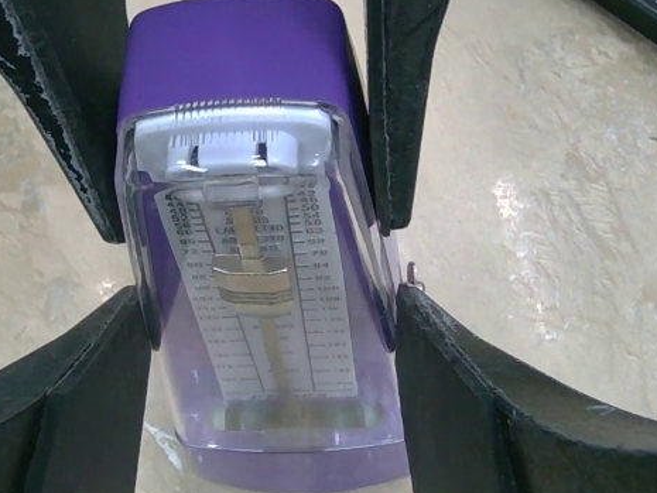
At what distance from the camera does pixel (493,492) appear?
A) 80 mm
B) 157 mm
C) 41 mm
A) 80 mm
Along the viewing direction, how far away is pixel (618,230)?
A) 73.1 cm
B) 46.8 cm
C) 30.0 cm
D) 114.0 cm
C) 30.0 cm
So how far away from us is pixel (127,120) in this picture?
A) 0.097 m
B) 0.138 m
A) 0.097 m
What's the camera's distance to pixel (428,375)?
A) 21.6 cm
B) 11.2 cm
B) 11.2 cm
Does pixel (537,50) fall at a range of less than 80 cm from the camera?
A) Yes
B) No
A) Yes
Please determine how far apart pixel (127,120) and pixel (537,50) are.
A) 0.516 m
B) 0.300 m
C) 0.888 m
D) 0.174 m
B) 0.300 m
